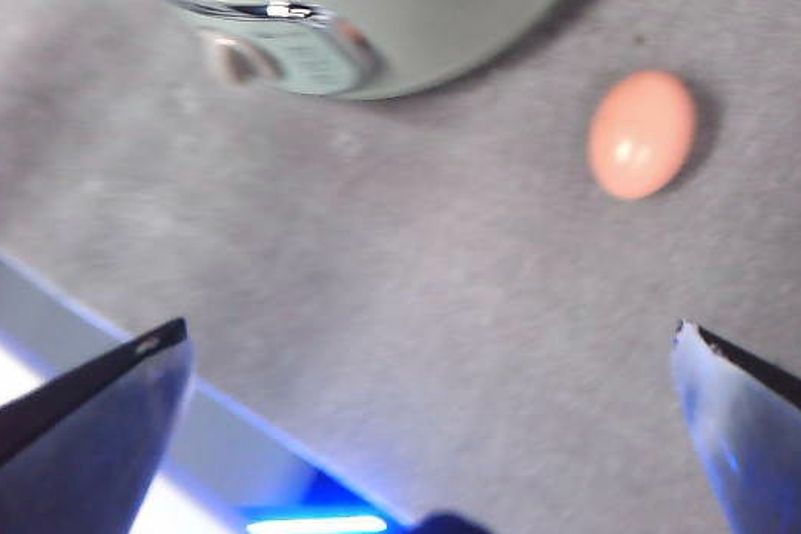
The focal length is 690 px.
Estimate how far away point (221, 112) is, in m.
0.439
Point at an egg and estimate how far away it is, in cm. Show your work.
Pixel: (643, 125)
Edges: (612, 193), (671, 74)
Apparent size = sqrt((671 - 612)^2 + (193 - 74)^2) = 133 px
Physical size ≈ 5.8 cm
Distance from the camera = focal length * physical size / apparent size = 690 * 5.8 / 133 = 30.1 cm
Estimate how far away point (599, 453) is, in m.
0.298
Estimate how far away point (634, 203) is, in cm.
32.4
